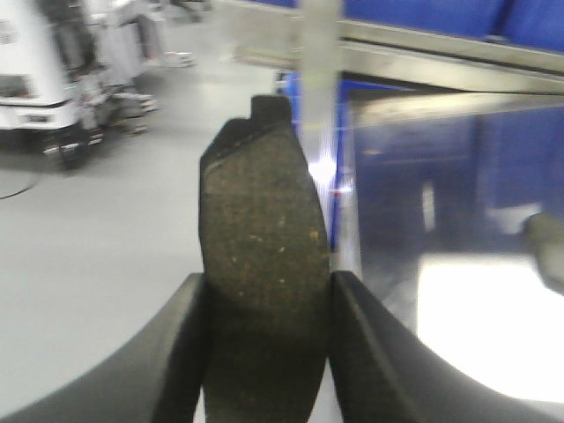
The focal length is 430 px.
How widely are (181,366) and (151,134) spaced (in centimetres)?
223.8

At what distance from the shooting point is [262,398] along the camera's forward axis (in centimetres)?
11.6

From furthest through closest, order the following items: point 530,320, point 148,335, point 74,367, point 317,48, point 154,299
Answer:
point 154,299 → point 74,367 → point 317,48 → point 530,320 → point 148,335

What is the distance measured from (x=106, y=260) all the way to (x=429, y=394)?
5.276 feet

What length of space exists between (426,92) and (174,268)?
1051 mm

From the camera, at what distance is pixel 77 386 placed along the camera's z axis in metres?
0.07

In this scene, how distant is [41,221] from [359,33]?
4.876 feet

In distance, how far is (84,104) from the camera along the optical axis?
1.97m

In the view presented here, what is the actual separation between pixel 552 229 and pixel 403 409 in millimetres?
459

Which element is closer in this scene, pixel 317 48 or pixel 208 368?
pixel 208 368

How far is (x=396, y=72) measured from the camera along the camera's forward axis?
0.73m

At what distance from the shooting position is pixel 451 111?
0.67 metres

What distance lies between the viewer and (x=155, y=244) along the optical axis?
5.201 feet

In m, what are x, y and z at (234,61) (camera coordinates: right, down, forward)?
(-0.065, -0.235, 0.779)

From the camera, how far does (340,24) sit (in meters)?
0.68

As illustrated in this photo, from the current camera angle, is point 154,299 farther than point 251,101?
Yes

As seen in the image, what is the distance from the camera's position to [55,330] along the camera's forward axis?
1329 millimetres

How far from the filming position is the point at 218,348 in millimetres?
112

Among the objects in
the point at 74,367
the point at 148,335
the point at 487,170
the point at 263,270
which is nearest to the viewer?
the point at 148,335

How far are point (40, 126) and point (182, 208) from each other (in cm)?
72.3

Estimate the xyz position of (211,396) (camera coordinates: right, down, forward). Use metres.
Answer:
(-0.015, 0.053, 0.114)

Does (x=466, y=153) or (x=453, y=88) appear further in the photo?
(x=453, y=88)

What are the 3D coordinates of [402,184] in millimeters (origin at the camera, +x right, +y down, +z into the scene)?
(156, -9, 519)
